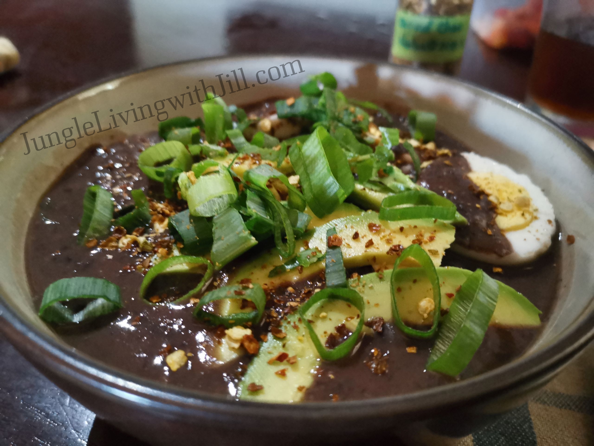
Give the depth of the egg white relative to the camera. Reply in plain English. About 209 millimeters from the camera.
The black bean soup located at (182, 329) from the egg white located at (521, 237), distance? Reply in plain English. I get 113 millimeters.
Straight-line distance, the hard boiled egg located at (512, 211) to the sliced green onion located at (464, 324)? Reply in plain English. Approximately 68 millimeters.
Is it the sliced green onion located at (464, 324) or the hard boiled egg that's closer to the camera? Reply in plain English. It's the sliced green onion.
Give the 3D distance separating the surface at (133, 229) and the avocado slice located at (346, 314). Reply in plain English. The distance is about 75 millimeters.
